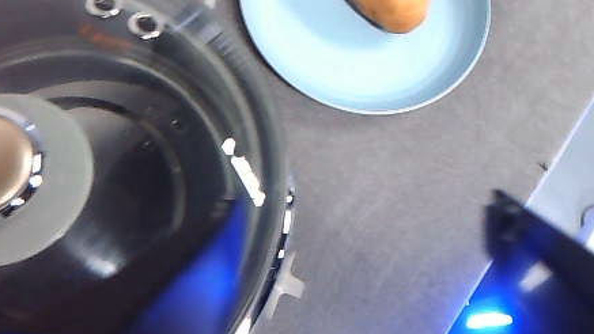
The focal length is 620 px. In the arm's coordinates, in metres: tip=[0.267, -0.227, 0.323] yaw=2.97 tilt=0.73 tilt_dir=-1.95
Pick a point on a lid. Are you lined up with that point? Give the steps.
Lid: pixel (125, 114)
Spot straight below the gripper: (282, 283)
Gap right in the image ≈ -0.104 m
Gap up in the image ≈ 0.098 m
Image right, in the arm's axes = (cos(yaw), sin(yaw)) = (cos(2.97), sin(2.97)) = (-0.985, 0.171)
Image up, in the arm's axes = (-sin(yaw), cos(yaw)) = (-0.171, -0.985)
Move = gap right * image right + gap up * image up = -0.104 * (-0.985, 0.171) + 0.098 * (-0.171, -0.985) = (0.086, -0.114) m
New position = tip + move = (0.267, -0.227) + (0.086, -0.114) = (0.353, -0.341) m
Length of the move = sqrt(0.086^2 + (-0.114)^2) = 0.143 m
Lined up (within 0.02 m)? 0.143 >= 0.02, so no
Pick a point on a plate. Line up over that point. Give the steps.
Plate: pixel (316, 52)
Spot straight below the gripper: (282, 283)
Gap right in the image ≈ 0.018 m
Gap up in the image ≈ 0.170 m
Image right, in the arm's axes = (cos(yaw), sin(yaw)) = (cos(2.97), sin(2.97)) = (-0.985, 0.171)
Image up, in the arm's axes = (-sin(yaw), cos(yaw)) = (-0.171, -0.985)
Move = gap right * image right + gap up * image up = 0.018 * (-0.985, 0.171) + 0.170 * (-0.171, -0.985) = (-0.047, -0.164) m
New position = tip + move = (0.267, -0.227) + (-0.047, -0.164) = (0.220, -0.391) m
Length of the move = sqrt((-0.047)^2 + (-0.164)^2) = 0.171 m
Already lined up (within 0.02 m)? 0.171 >= 0.02, so no
